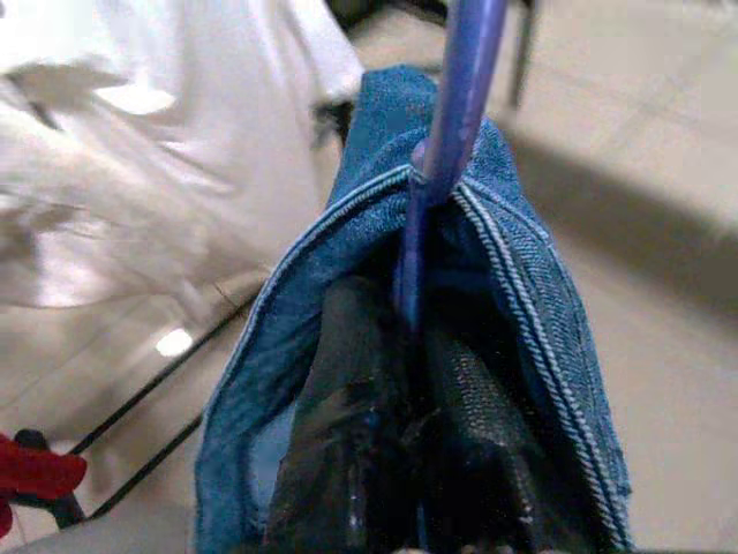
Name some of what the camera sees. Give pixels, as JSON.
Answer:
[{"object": "purple plastic hanger", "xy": [444, 137]}]

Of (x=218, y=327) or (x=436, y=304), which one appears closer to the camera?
(x=436, y=304)

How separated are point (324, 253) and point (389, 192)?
18mm

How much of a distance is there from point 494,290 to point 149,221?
1.958 feet

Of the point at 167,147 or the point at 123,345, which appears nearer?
the point at 167,147

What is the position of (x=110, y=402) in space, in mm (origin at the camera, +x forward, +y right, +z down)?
(899, -499, 249)

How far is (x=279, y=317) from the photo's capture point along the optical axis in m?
0.098

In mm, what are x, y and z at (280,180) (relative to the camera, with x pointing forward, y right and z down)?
(633, -119, -125)

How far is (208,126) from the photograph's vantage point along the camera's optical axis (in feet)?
1.861

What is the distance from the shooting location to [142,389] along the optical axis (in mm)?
899

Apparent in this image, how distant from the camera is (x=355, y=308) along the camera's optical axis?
76 mm

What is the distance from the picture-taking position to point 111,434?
0.858 meters

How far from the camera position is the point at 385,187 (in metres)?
0.083

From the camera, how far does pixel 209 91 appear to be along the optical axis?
53.4 centimetres

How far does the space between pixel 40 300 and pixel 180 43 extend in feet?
1.186

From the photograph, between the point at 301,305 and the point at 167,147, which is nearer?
the point at 301,305

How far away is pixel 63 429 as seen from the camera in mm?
886
